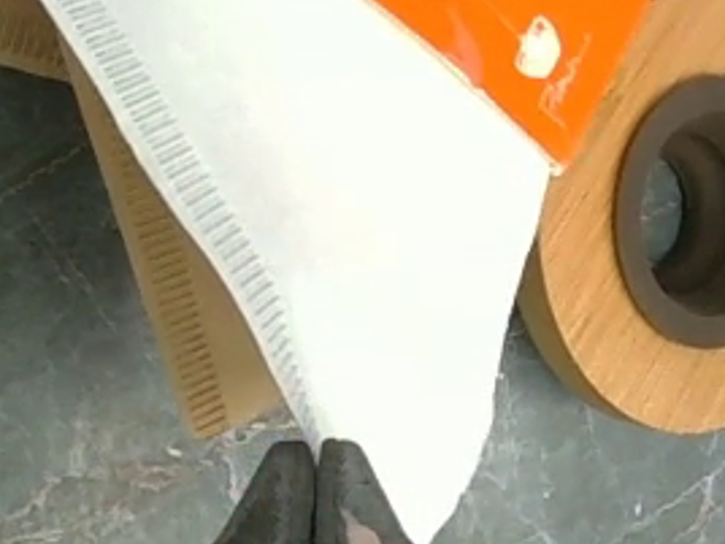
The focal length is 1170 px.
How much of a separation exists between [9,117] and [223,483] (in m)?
0.082

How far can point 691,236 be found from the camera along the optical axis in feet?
0.947

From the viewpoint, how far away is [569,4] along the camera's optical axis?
0.668 ft

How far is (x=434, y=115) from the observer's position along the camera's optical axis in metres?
0.180

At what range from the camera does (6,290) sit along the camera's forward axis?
0.209 metres

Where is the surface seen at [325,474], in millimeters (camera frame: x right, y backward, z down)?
(-4, -129, 23)

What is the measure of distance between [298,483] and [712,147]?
0.594ft

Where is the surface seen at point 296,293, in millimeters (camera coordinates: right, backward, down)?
(-8, -144, 3)

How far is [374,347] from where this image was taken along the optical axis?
0.152 m

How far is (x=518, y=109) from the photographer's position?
0.651ft

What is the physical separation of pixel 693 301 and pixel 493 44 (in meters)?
0.104

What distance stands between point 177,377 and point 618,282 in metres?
0.109

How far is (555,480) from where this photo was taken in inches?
10.98

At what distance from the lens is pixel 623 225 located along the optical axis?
0.251 m

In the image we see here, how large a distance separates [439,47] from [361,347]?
0.061 metres

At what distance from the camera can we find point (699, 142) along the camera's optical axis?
10.83 inches

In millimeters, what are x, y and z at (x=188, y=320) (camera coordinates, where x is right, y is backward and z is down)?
(-28, -183, 8)

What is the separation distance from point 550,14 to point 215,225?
0.288ft
